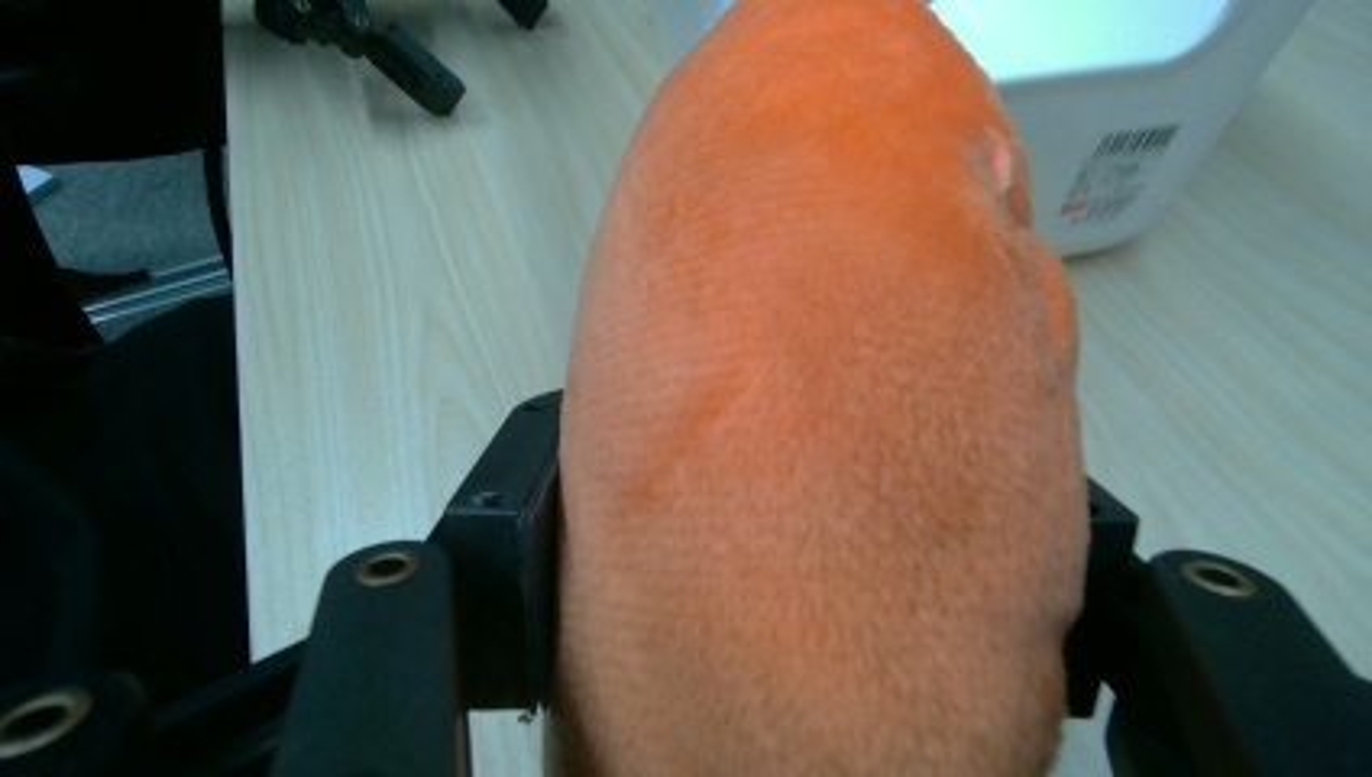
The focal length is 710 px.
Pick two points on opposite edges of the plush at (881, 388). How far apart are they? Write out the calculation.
Real size ~ 5.2 cm
Opposite edges: (567, 388), (1075, 388)
Apparent size = 1075 - 567 = 508 px
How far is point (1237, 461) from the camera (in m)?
0.215
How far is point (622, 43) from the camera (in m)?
0.364
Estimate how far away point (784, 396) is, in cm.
6.3
